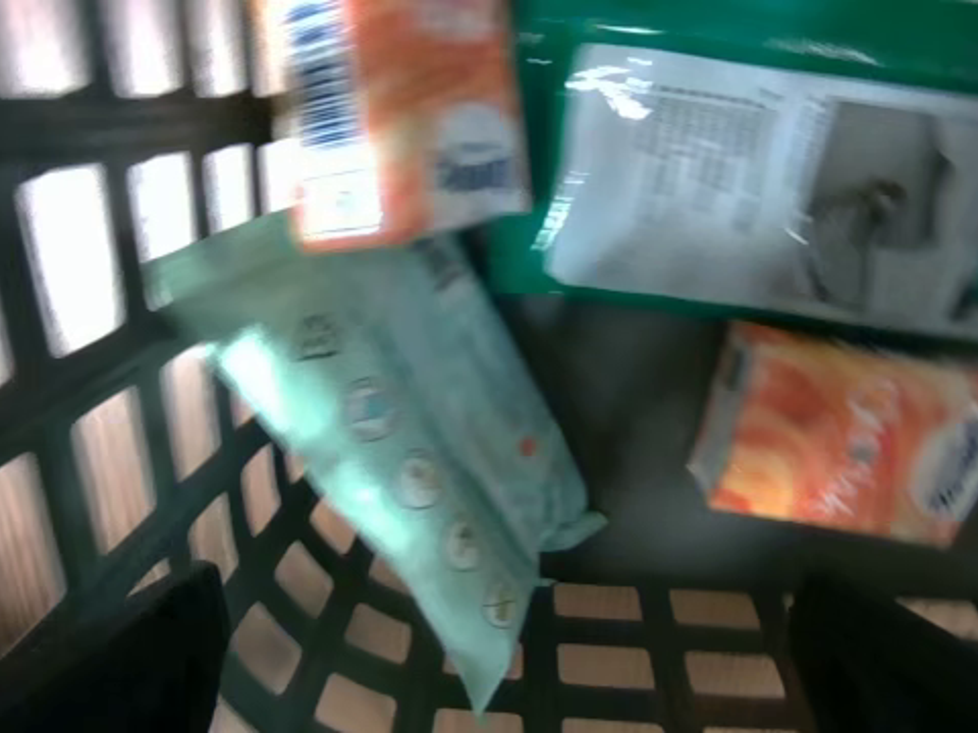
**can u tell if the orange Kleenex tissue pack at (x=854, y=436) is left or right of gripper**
From what I can see, right.

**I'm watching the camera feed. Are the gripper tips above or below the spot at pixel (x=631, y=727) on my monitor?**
The gripper tips appear above the spot at pixel (x=631, y=727) in the picture.

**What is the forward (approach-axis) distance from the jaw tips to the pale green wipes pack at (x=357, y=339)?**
57 mm ahead.

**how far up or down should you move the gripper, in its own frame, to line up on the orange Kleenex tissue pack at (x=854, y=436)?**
The gripper should go 21 mm down.

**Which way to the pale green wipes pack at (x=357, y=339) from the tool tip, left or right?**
left

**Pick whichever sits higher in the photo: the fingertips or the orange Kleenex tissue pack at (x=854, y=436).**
In the photo, the orange Kleenex tissue pack at (x=854, y=436) appears higher than the fingertips.

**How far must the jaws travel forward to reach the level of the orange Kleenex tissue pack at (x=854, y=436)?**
Roughly 79 mm ahead of the tips.

